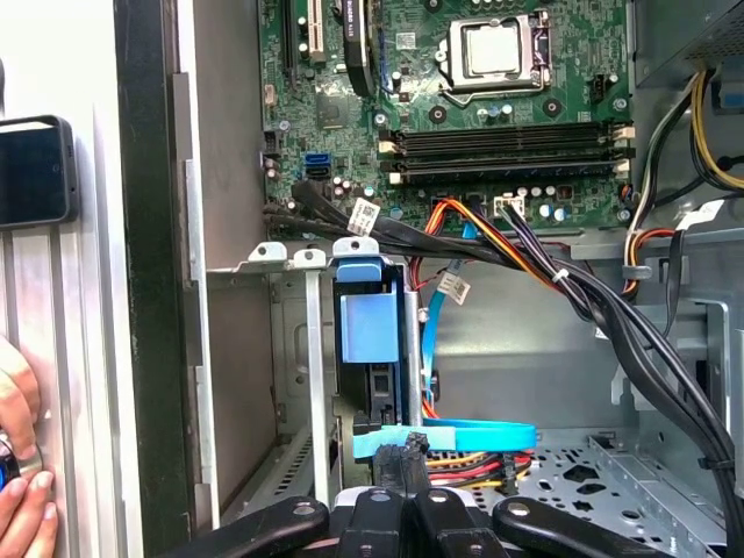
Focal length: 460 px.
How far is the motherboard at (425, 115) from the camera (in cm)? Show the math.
Real size ≈ 24.5 cm
Edge pixels: (264, 115), (629, 115)
Apparent size = 629 - 264 = 365 px
Distance from the camera = focal length · real size / apparent size = 460 · 24.5 / 365 = 30.9 cm
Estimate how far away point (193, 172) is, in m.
0.17
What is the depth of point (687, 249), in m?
0.24
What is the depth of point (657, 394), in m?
0.20
